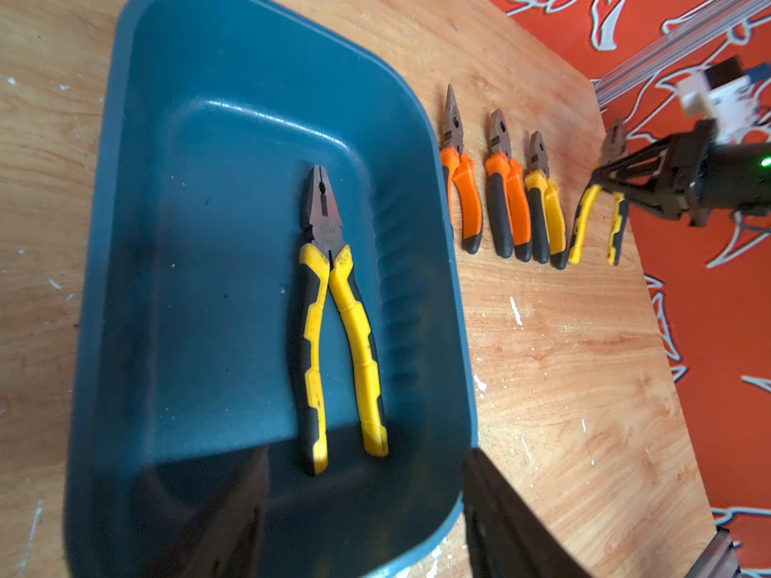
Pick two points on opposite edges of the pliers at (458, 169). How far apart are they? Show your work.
True size ≈ 15.2 cm
Edges: (446, 96), (472, 253)
Size in pixels = √((472 − 446)² + (253 − 96)²) = 159 px
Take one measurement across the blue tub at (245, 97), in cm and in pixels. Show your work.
True size ≈ 16.6 cm
Edges: (85, 286), (460, 297)
Size in pixels = √((460 − 85)² + (297 − 286)²) = 375 px
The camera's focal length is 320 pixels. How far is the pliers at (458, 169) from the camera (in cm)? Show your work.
Depth = focal length × true size / size in pixels = 320 × 15.2 / 159 = 30.6 cm
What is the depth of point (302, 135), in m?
0.23
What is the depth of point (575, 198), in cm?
45.9
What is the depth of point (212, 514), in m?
0.07
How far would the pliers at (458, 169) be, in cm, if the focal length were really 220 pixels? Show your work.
Depth = focal length × true size / size in pixels = 220 × 15.2 / 159 = 21.0 cm
